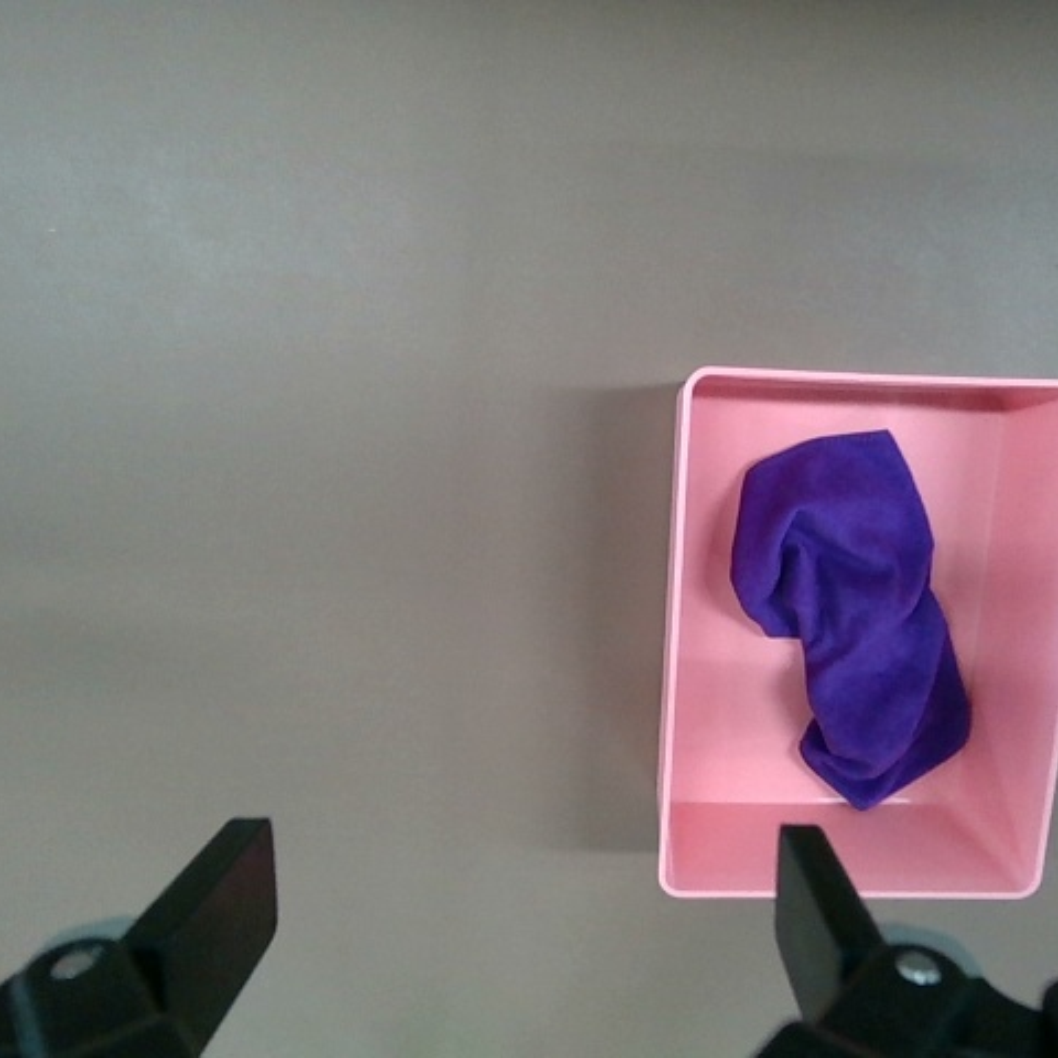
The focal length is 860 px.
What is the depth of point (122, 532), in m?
0.571
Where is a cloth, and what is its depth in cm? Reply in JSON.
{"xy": [834, 541], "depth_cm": 55.6}
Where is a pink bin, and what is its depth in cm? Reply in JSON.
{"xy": [1006, 452], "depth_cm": 57.4}
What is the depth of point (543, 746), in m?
0.609
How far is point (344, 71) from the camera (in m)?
0.521
